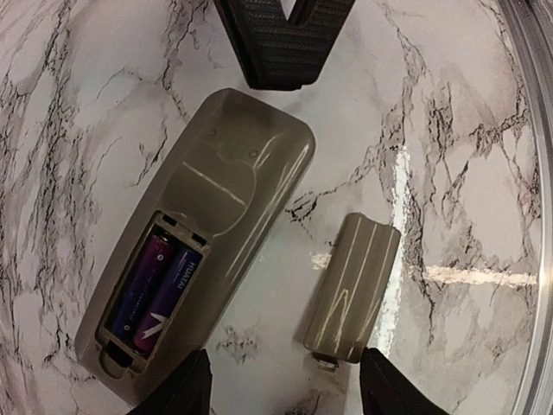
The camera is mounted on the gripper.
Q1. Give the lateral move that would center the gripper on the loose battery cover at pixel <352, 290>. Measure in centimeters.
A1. About 2.5 centimeters to the right, I think.

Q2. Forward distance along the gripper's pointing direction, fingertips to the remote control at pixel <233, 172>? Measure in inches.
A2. Approximately 1.2 inches.

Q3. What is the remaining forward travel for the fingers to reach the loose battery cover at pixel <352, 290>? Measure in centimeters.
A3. Around 2.1 centimeters to go.

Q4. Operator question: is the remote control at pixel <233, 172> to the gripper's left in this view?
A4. Yes.

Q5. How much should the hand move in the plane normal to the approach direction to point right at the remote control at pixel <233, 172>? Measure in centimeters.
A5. The gripper should go 1.7 centimeters to the left and 6.0 centimeters up.

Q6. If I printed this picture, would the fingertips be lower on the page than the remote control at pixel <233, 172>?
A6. Yes.

